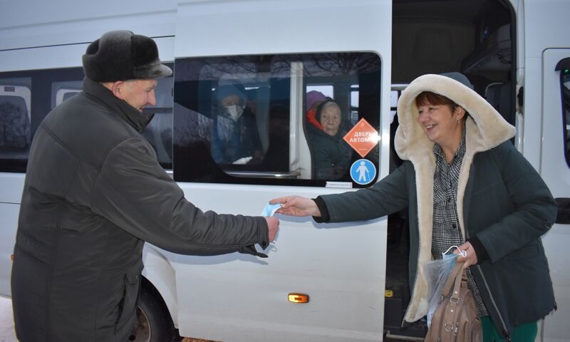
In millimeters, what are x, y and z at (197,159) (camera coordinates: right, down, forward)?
(-574, -73, 2506)

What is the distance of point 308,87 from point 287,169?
540mm

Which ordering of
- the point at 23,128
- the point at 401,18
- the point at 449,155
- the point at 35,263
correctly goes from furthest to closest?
the point at 401,18, the point at 23,128, the point at 449,155, the point at 35,263

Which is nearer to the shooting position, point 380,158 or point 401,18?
point 380,158

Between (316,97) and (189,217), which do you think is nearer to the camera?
(189,217)

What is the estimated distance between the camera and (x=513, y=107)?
2359 millimetres

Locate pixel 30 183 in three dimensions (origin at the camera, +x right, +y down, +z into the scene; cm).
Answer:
(-90, 4, 136)

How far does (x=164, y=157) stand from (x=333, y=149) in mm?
1176

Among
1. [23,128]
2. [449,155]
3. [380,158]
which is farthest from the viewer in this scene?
[23,128]

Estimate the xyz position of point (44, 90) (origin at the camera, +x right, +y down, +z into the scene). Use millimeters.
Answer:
(-1802, -606, 2855)

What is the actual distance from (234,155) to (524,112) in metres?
1.76

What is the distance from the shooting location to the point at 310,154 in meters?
2.42

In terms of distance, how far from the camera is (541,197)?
1.55 metres

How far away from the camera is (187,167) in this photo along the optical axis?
2.51m

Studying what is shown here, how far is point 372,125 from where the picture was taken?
2285 mm

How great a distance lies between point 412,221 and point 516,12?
1.48m

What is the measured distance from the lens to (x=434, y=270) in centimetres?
168

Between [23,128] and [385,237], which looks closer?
[385,237]

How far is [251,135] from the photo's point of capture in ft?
8.19

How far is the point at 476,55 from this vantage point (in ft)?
11.7

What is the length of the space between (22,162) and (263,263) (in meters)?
2.07

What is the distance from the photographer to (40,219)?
1322 millimetres

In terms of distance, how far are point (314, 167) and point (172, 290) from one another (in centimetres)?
128
